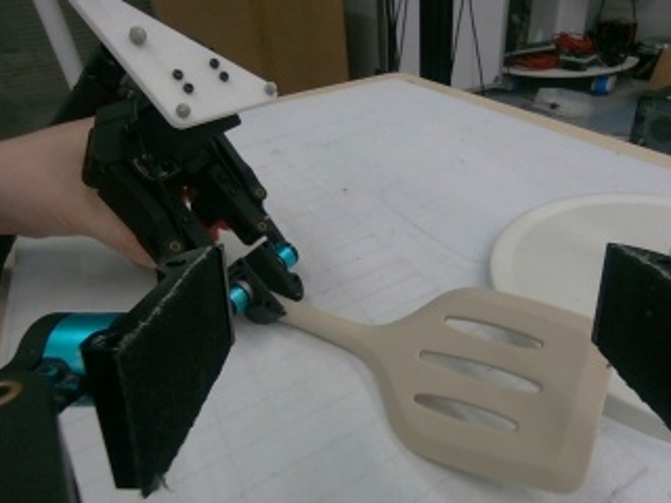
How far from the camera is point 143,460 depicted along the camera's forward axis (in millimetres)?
67

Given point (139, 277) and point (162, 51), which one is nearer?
point (162, 51)

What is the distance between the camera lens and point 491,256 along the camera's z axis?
10.94 inches

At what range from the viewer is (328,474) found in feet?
0.62

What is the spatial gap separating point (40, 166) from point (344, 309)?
0.18 m

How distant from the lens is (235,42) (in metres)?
1.82

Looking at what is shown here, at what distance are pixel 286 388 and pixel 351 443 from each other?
0.150ft

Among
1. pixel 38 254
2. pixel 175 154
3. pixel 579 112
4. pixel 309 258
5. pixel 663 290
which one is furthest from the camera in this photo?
pixel 579 112

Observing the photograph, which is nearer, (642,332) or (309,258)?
(642,332)

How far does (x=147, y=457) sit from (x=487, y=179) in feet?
1.22

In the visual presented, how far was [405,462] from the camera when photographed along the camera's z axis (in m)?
0.19

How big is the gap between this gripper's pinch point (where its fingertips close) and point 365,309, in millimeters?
161

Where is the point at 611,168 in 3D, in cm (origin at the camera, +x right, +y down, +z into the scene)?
(24.2, -7.3, 38.3)

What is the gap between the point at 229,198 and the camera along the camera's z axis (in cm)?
26.3

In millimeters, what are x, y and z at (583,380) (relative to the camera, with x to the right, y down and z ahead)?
(92, 48, 163)

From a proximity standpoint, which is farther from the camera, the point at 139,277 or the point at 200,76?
the point at 139,277

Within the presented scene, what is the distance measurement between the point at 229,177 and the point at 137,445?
0.708ft

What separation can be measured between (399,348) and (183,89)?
0.507 ft

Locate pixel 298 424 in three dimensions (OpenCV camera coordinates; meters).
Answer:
(-0.016, 0.079, 0.210)

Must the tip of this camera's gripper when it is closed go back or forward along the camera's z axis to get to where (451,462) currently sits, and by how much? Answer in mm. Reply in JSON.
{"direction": "forward", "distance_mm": 68}

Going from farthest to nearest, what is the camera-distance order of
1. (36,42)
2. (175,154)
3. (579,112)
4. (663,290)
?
(579,112) → (36,42) → (175,154) → (663,290)

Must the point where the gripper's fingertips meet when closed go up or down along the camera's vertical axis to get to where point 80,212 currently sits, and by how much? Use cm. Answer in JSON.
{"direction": "up", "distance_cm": 2.7}

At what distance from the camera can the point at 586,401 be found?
6.24 inches

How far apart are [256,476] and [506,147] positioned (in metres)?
0.38

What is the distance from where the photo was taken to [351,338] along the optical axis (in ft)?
0.79

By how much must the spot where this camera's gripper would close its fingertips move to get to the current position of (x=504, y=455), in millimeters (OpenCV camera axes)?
(47, 69, 53)

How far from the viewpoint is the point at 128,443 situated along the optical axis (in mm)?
65
